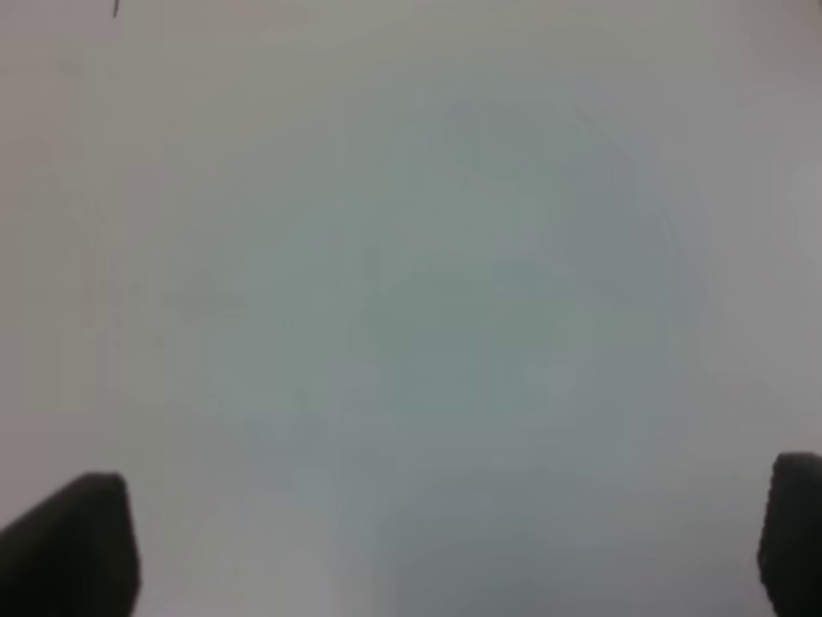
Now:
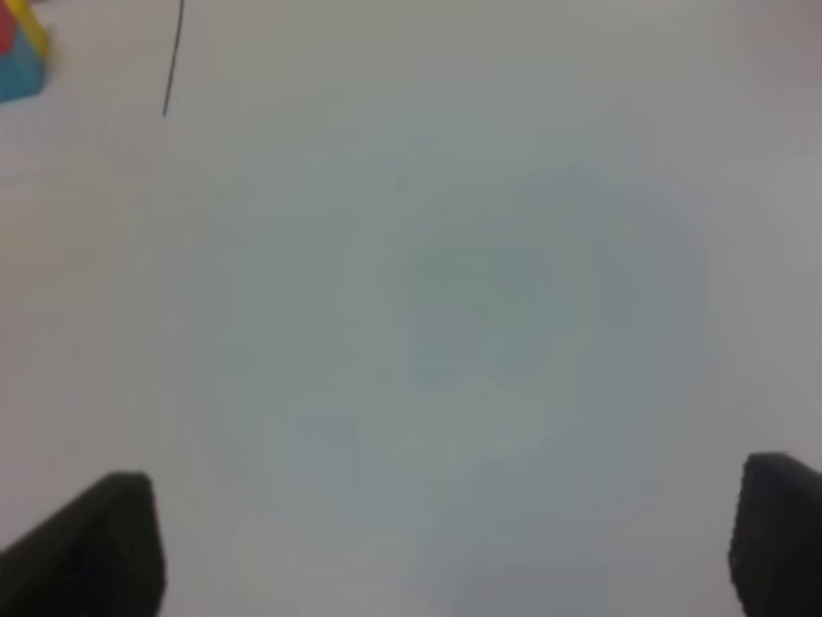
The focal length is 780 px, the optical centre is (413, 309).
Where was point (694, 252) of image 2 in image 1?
[649, 243]
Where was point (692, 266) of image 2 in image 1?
[645, 257]
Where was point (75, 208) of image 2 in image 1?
[22, 109]
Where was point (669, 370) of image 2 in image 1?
[609, 362]
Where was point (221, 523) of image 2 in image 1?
[168, 471]
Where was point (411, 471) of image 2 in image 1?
[356, 437]
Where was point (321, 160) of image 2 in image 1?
[290, 88]
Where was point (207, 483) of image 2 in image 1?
[155, 430]
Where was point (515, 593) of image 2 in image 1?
[442, 563]
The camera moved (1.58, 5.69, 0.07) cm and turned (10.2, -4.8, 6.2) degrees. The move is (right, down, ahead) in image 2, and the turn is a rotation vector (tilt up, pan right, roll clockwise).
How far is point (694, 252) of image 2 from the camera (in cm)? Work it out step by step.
Same point in image 1: (649, 243)
Lens distortion: small
With the camera's turn undone = (649, 243) rotated by (-10.2, 4.8, -6.2) degrees = (721, 353)
Shift in y = 353 - 252 = 101 px
Pixels from centre = 353 - 309 = 44 px
Depth = (focal length * move down - pixels from centre * move ahead) / shift = (780 * 5.69 - 44 * 0.07) / 101 = (4438.2 - 3.08) / 101 = 4435.12 / 101 = 43.9 cm
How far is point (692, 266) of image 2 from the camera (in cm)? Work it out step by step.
Same point in image 1: (645, 257)
Lens distortion: small
With the camera's turn undone = (645, 257) rotated by (-10.2, 4.8, -6.2) degrees = (719, 367)
Shift in y = 367 - 266 = 101 px
Pixels from centre = 367 - 309 = 58 px
Depth = (focal length * move down - pixels from centre * move ahead) / shift = (780 * 5.69 - 58 * 0.07) / 101 = (4438.2 - 4.06) / 101 = 4434.14 / 101 = 43.9 cm
